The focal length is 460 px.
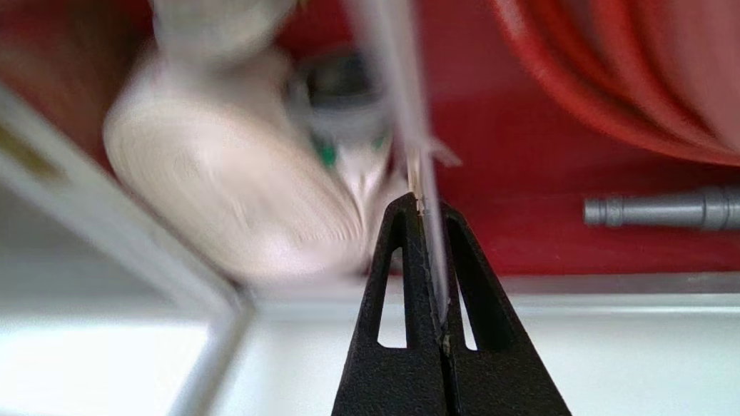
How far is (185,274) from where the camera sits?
1.673 feet

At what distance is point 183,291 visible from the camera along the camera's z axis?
1.798 ft

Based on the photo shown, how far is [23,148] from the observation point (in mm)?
355

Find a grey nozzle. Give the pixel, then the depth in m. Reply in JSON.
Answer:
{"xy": [710, 208], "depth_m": 0.431}

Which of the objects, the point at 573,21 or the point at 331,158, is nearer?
the point at 573,21

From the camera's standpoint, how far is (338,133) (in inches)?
15.00

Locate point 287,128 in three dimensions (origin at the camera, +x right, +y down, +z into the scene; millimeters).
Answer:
(-69, -66, 394)

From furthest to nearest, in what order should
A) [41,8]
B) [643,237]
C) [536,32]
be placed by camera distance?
[643,237] > [41,8] > [536,32]

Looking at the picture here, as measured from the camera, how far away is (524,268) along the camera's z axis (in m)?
0.53

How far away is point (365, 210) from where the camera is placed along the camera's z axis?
45.4 centimetres

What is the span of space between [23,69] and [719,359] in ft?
1.97

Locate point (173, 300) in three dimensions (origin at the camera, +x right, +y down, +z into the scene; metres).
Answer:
(-0.244, 0.114, 0.579)

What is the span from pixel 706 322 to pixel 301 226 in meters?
0.38

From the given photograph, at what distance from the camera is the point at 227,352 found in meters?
0.51

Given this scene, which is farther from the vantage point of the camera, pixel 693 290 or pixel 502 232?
pixel 502 232

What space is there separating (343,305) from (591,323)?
0.25 m

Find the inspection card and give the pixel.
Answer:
(394,58)

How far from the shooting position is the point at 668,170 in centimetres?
48.8

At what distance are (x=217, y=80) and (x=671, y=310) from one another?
432mm
